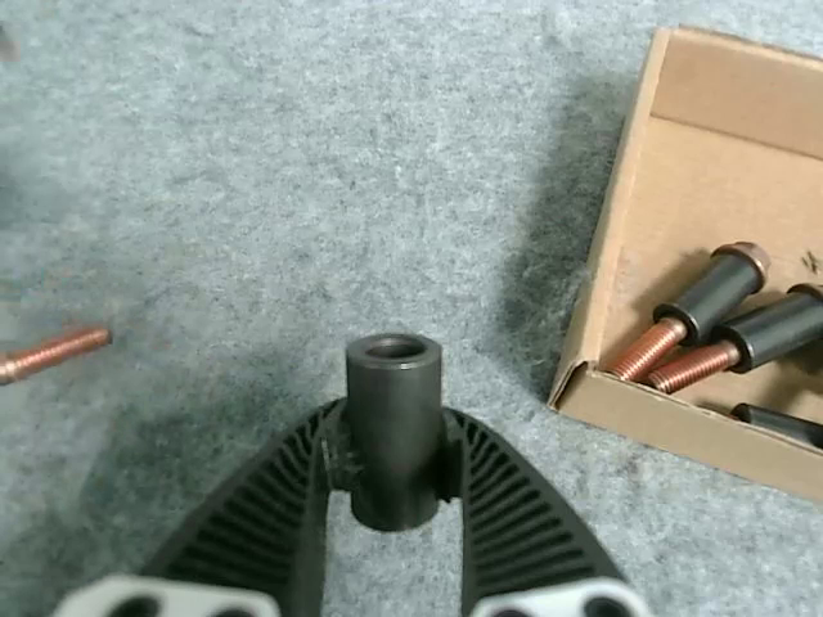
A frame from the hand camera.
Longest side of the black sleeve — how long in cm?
about 3.9 cm
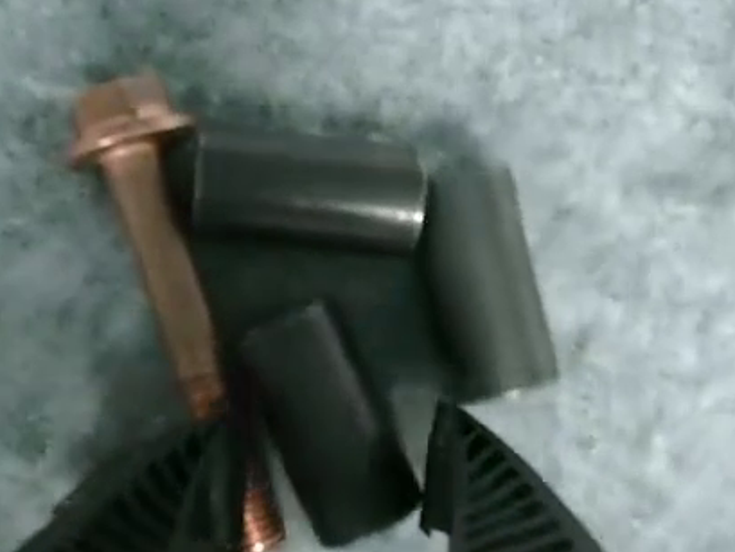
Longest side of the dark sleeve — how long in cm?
about 3.5 cm
